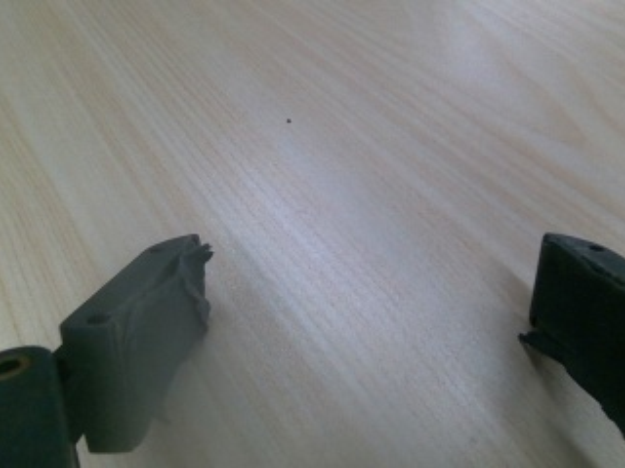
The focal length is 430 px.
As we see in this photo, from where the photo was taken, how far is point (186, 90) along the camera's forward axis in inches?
5.67

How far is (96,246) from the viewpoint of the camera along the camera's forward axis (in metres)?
0.117

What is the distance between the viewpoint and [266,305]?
0.107 meters

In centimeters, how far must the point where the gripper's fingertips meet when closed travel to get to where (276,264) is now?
2.3

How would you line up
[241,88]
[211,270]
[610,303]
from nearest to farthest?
[610,303] < [211,270] < [241,88]

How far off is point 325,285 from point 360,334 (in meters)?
0.015

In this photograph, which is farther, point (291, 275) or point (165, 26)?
point (165, 26)

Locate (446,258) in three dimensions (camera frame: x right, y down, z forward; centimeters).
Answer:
(3.5, 0.6, 11.1)

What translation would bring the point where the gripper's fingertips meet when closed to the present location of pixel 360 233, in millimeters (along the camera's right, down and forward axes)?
(-1, -7, 4)

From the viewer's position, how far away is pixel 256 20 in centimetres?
16.1

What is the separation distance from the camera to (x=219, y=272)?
0.112m

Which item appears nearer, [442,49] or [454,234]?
[454,234]

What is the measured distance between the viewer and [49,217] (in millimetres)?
122

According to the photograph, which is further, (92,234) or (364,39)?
(364,39)

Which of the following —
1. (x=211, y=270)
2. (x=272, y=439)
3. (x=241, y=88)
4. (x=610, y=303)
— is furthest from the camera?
(x=241, y=88)

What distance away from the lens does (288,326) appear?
10.4cm

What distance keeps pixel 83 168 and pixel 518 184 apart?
12.9 centimetres

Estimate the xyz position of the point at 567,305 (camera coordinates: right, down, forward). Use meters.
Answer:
(0.048, 0.014, 0.078)

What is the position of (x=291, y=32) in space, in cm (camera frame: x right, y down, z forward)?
(-0.7, -7.5, 15.7)

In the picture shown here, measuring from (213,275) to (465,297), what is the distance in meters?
0.065

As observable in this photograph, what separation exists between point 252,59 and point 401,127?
5.9 centimetres

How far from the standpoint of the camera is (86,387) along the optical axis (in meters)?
0.063

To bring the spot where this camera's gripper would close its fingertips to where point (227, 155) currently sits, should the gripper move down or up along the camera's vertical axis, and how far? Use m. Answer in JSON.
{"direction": "up", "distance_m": 0.030}

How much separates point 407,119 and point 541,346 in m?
0.078

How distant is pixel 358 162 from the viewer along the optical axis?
0.417 feet

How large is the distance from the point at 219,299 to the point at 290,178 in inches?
1.60

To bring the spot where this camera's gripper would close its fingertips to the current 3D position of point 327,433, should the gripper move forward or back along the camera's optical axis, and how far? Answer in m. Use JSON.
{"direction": "back", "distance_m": 0.020}
